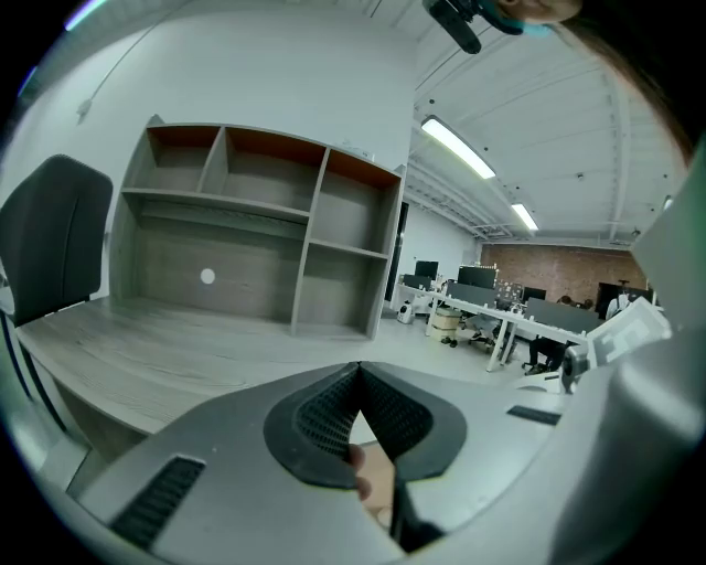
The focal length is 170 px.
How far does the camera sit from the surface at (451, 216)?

Roughly 3.54 m.

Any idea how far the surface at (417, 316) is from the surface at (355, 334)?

Roughly 3.58 m.

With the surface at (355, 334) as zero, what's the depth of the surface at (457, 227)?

Roughly 3.41 m.

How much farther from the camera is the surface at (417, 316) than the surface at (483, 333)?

Roughly 1.53 m.

